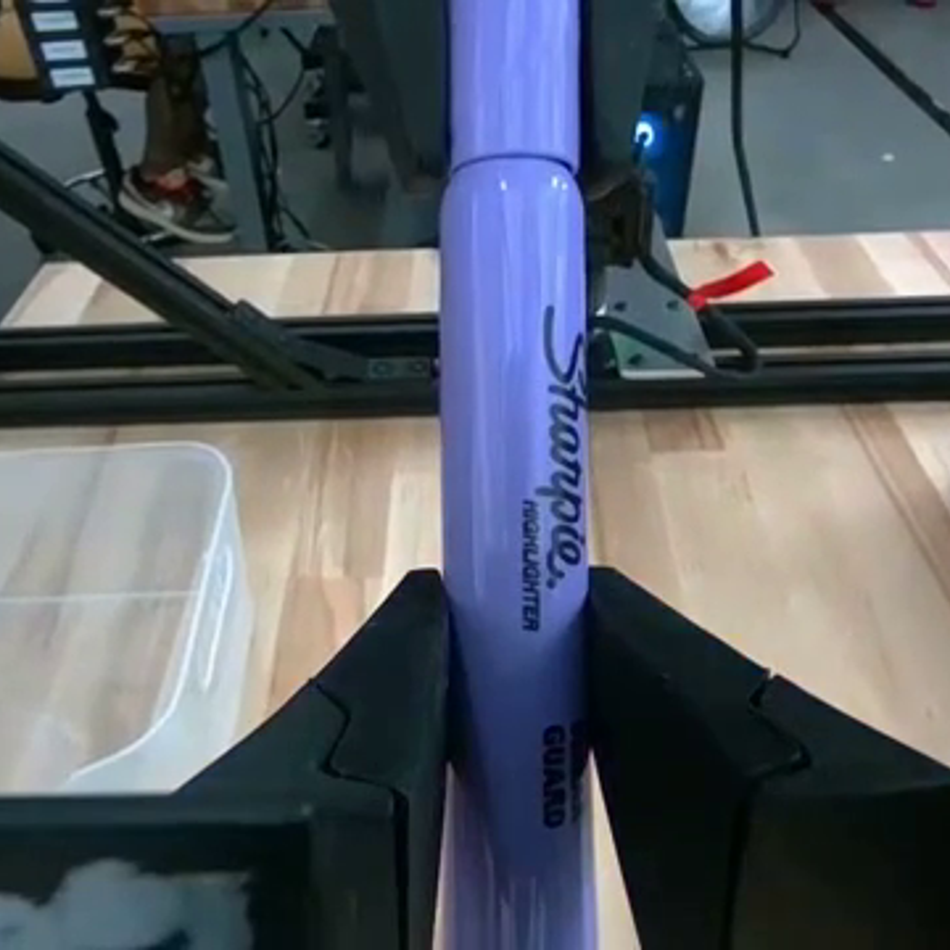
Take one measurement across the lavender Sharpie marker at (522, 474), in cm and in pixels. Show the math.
Real size ≈ 1.6 cm
Endpoints: (445, 475), (587, 474)
Size in the image = sqrt((587 - 445)^2 + (475 - 474)^2) = 142 px
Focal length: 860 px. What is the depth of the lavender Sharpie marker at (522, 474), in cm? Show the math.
Depth = focal length * real size / size in the image = 860 * 1.6 / 142 = 9.7 cm
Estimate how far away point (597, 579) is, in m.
0.102
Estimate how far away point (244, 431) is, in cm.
47.3
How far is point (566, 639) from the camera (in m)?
0.094
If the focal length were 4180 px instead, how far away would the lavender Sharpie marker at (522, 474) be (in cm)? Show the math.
Depth = focal length * real size / size in the image = 4180 * 1.6 / 142 = 47.1 cm
